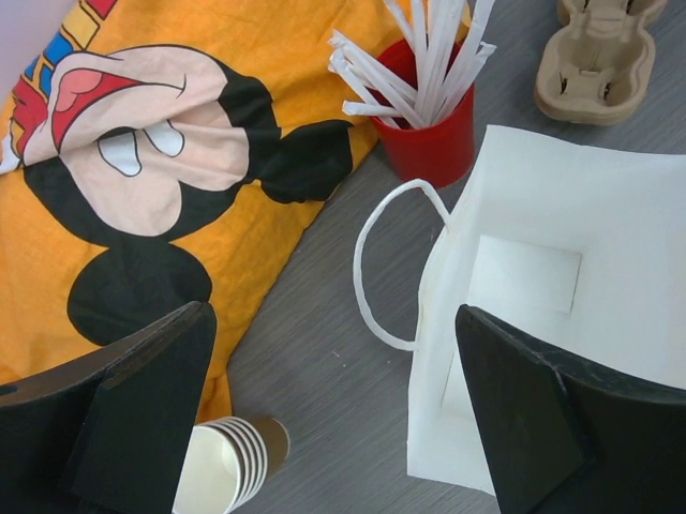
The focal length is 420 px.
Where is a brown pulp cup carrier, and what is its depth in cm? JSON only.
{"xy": [596, 63], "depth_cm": 46.9}
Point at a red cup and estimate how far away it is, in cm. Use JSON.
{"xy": [436, 154], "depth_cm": 44.3}
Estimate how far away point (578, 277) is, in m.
0.463
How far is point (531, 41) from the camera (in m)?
0.531
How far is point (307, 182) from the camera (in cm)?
49.7
